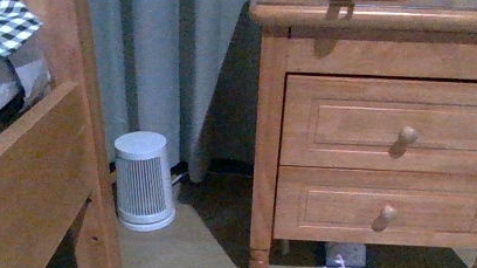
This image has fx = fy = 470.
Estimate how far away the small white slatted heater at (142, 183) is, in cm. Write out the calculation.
Physical size ≈ 21.1 cm
Opposite edges: (135, 133), (149, 230)
Size in the image = √((149 - 135)² + (230 - 133)²) = 98 px
Depth = focal length · physical size / size in the image = 470 · 21.1 / 98 = 101.2 cm
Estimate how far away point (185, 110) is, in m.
1.118
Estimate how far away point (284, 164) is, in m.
0.768
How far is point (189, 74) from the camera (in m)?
1.060
